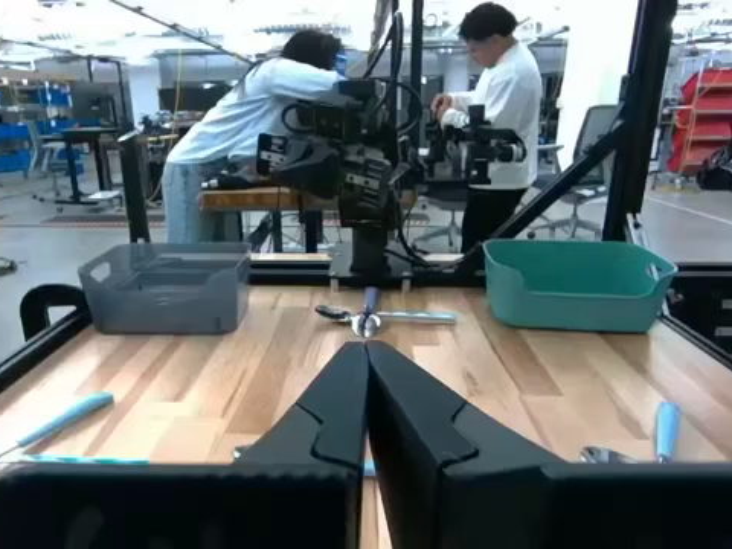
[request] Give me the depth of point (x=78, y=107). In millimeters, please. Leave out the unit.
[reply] 4782
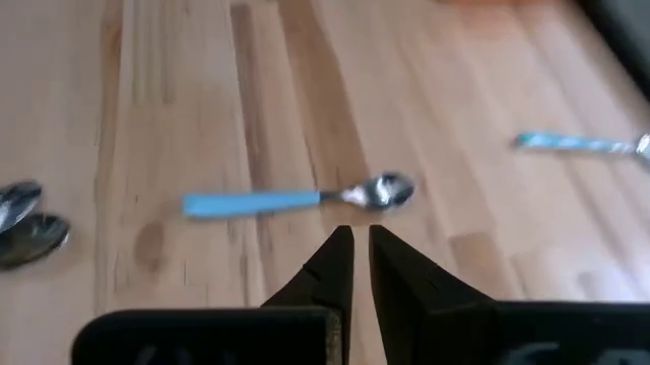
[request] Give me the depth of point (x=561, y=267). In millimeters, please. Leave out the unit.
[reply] 243
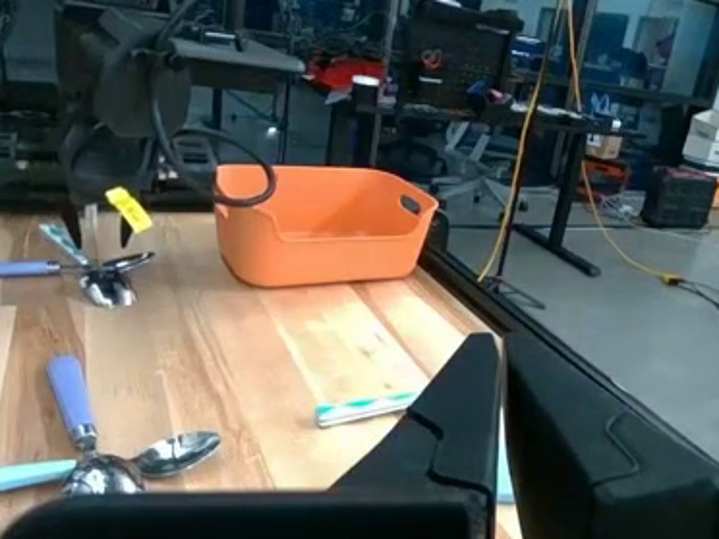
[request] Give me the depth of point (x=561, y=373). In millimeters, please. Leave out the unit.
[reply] 83
